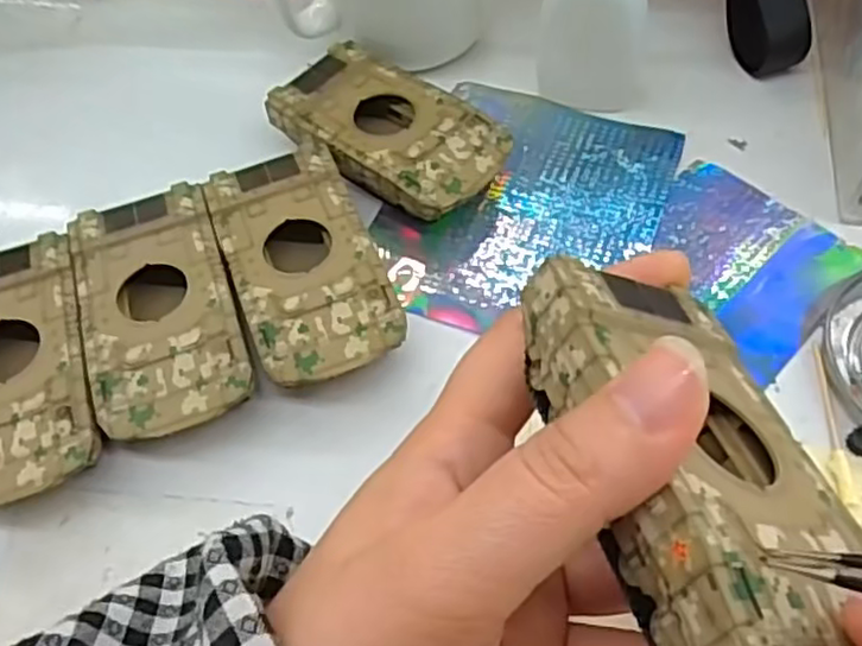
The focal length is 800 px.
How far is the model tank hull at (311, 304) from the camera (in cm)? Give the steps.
Opposite edges: (269, 160), (344, 374)
Actual size ≈ 8.3 cm
Size in the image = √((344 - 269)² + (374 - 160)²) = 227 px
Depth = focal length × actual size / size in the image = 800 × 8.3 / 227 = 29.3 cm
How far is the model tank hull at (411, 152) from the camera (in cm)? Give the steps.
Opposite edges: (296, 76), (486, 186)
Actual size ≈ 8.9 cm
Size in the image = √((486 - 296)² + (186 - 76)²) = 220 px
Depth = focal length × actual size / size in the image = 800 × 8.9 / 220 = 32.4 cm
